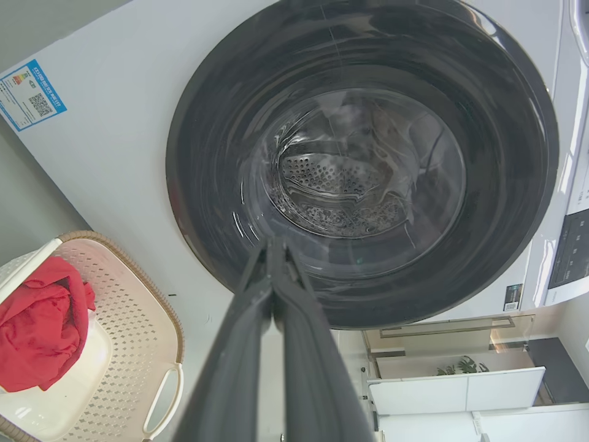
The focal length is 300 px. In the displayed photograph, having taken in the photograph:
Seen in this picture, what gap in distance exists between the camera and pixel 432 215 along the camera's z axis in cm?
44.3

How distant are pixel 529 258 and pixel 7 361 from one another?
0.677m

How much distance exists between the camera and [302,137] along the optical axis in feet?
1.404

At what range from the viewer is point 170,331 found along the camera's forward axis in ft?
1.665

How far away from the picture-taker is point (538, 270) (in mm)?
461

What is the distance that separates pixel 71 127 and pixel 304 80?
33.6 cm

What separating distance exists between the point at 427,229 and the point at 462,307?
0.175m

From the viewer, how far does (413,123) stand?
36.7 cm

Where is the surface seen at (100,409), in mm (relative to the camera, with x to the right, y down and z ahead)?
(-313, 306, 438)

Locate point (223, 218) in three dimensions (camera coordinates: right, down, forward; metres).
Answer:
(-0.105, -0.003, 0.440)

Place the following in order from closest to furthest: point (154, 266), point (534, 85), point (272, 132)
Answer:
point (534, 85)
point (272, 132)
point (154, 266)

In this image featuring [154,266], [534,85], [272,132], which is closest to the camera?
[534,85]

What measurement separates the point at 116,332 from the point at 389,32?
0.608 m

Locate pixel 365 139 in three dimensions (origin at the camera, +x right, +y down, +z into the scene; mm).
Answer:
(96, -110, 418)

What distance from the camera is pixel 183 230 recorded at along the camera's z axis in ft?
1.444

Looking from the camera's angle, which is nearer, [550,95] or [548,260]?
[550,95]

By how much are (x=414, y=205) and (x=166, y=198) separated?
372mm

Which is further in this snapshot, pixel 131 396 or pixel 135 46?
pixel 131 396

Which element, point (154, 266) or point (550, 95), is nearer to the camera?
point (550, 95)

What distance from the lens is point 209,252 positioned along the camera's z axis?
454 millimetres

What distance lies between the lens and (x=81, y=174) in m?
0.445

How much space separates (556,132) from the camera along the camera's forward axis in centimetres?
31.7

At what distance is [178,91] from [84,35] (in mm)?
128
